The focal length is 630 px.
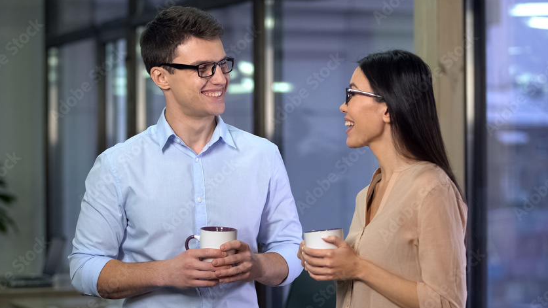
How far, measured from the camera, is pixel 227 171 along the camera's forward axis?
5.65ft

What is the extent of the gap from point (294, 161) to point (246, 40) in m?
0.97

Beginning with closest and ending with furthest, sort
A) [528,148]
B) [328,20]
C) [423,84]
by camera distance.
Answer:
[423,84], [528,148], [328,20]

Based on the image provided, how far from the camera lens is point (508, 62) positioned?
3030 millimetres

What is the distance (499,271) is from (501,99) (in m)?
0.84

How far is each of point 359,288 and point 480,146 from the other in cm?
190

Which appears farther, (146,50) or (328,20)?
(328,20)

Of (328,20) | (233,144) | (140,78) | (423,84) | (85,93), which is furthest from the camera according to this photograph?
(85,93)

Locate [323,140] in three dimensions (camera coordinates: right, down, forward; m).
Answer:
(0.32, -0.08, 4.03)

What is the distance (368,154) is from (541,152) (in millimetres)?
1020

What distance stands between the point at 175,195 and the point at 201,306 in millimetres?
299

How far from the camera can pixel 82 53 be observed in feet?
22.8

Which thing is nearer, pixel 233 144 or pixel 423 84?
pixel 423 84

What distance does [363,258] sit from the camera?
143 centimetres

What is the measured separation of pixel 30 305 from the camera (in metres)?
3.87

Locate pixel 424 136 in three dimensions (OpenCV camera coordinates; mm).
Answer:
(355, -42, 1490)

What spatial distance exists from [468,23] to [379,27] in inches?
25.0

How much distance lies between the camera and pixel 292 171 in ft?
13.9

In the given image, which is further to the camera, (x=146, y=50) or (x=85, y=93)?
(x=85, y=93)

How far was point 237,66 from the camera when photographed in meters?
4.65

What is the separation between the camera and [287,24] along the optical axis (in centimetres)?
429

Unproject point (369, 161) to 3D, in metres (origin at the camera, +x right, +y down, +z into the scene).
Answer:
(0.56, 0.05, 3.68)

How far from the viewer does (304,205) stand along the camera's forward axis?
160 inches
